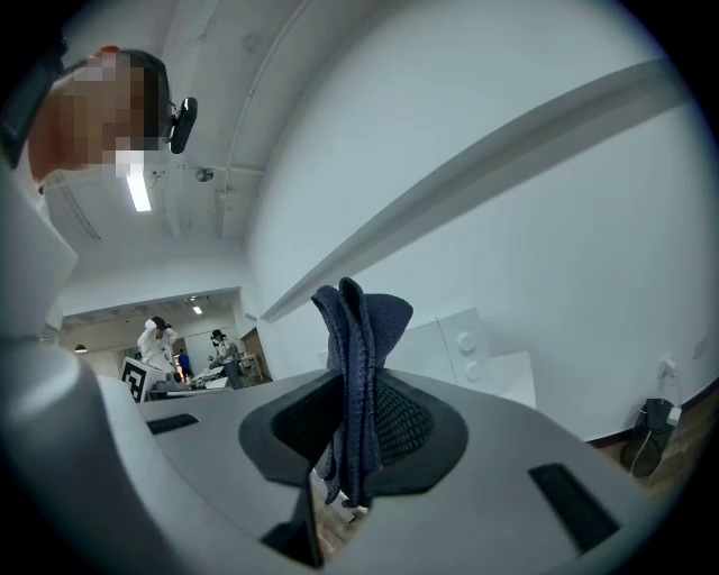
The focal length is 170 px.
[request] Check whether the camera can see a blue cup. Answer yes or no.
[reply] No.
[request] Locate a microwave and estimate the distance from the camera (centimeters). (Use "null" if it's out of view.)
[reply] null
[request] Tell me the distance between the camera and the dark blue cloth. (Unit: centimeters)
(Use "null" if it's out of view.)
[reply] 9.8 centimetres.
